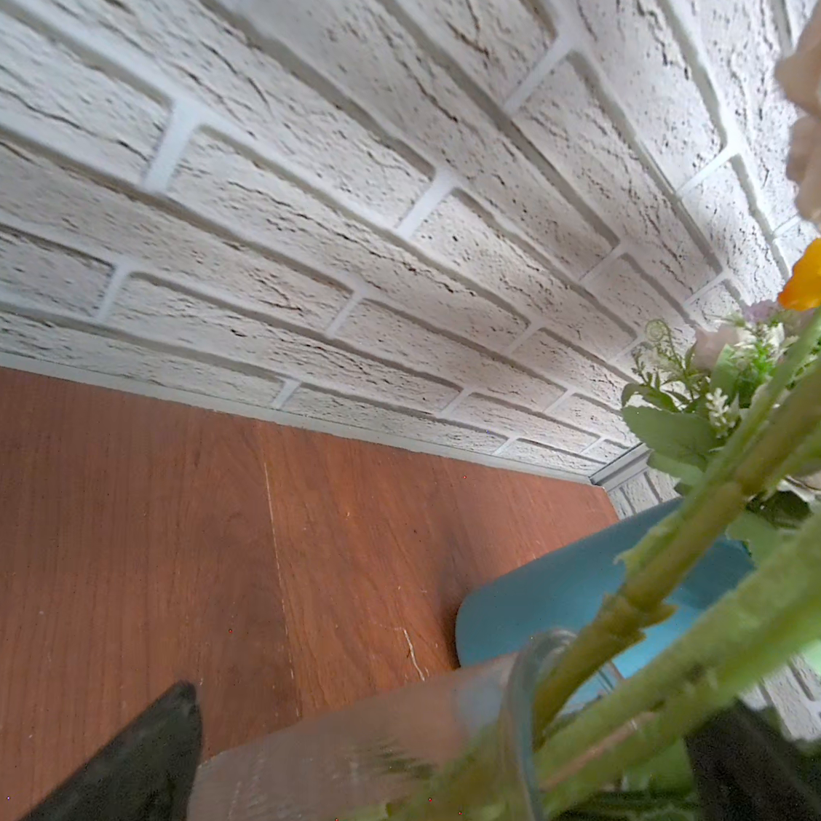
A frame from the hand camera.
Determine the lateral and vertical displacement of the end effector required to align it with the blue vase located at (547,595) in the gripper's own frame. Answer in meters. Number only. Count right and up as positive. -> (+0.074, -0.164)
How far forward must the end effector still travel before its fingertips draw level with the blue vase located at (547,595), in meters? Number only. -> 0.190
